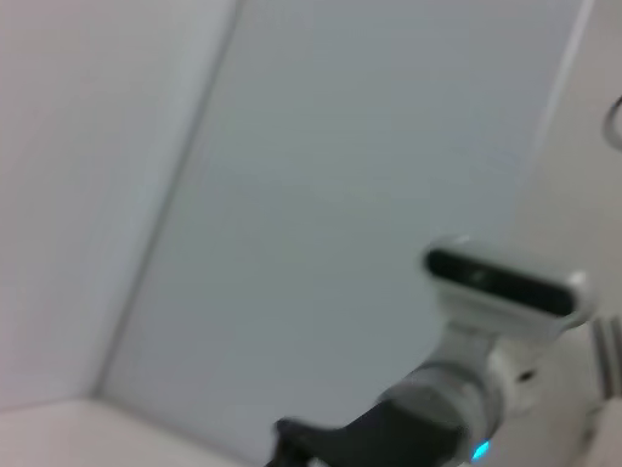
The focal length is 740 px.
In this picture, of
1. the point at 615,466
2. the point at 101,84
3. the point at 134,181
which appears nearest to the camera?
the point at 101,84

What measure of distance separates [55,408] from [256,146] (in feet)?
1.225

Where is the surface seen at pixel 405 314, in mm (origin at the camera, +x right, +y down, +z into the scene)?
(107, 92, 843)

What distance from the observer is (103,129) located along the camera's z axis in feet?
2.384

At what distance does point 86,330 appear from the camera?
32.73 inches

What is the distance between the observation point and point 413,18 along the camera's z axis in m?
0.871

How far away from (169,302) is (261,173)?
192 mm

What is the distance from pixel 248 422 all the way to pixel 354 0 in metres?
0.513

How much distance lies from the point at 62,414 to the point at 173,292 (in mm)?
187

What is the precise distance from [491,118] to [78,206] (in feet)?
1.509

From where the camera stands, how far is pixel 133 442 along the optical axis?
796mm

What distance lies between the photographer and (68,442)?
0.721m

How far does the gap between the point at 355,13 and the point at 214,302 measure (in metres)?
0.381

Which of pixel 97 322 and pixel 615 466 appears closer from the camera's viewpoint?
pixel 97 322

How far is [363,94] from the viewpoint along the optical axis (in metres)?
0.873

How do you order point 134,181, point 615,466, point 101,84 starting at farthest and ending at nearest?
point 615,466
point 134,181
point 101,84

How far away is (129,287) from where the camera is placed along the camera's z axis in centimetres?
89.4

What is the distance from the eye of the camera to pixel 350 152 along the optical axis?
0.869 m

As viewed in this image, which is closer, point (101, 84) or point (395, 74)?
point (101, 84)

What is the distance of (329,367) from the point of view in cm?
85.3

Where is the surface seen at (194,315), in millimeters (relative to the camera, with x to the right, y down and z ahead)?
(-140, 99, 887)

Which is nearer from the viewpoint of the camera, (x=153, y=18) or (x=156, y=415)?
(x=153, y=18)

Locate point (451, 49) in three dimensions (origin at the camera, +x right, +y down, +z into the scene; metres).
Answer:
(0.161, -0.212, 0.860)
